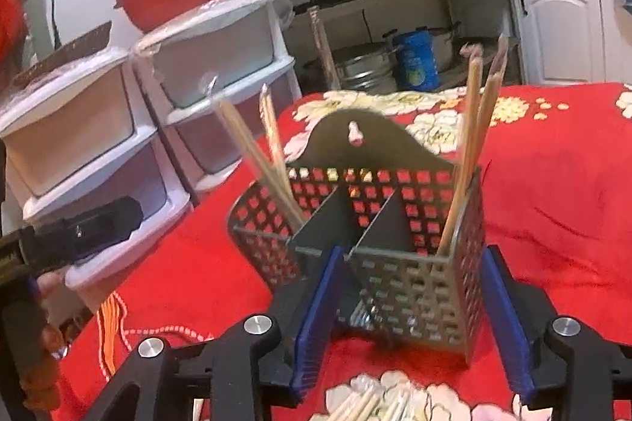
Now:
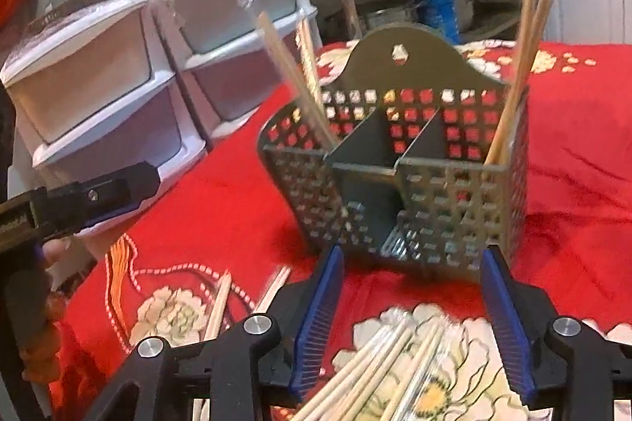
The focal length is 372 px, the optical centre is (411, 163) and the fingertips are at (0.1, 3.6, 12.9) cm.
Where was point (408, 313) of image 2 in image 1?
[375, 380]
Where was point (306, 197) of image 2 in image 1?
[276, 273]
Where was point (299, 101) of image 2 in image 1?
[264, 180]
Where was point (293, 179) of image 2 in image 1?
[263, 256]
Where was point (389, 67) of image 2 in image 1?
[347, 147]
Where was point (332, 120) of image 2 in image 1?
[299, 195]
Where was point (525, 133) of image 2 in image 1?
[479, 212]
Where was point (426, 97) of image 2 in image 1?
[383, 177]
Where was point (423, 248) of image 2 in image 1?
[387, 321]
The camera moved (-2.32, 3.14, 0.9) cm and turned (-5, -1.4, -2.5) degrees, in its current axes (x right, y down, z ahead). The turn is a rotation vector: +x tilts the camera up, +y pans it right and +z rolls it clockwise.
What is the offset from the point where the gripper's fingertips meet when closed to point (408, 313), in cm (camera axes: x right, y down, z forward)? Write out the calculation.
In image 1: (375, 380)
Lens distortion: too large to triangulate
Estimated depth: about 23.7 cm
Right of the camera: about -0.2 cm
Down from the camera: about 10.2 cm
From the fingertips = (right, down, depth) - fingertips = (-0.2, 10.2, 23.7) - (0.1, 3.6, 12.9) = (-0.3, 6.6, 10.8) cm
Would the fingertips close on that exact spot? no
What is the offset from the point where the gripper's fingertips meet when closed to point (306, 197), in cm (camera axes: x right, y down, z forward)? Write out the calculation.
In image 1: (276, 273)
Lens distortion: too large to triangulate
Estimated depth: about 26.5 cm
Right of the camera: about -7.7 cm
Down from the camera: about 2.6 cm
From the fingertips = (right, down, depth) - fingertips = (-7.7, 2.6, 26.5) - (0.1, 3.6, 12.9) = (-7.8, -1.0, 13.6) cm
Would the fingertips close on that exact spot? no
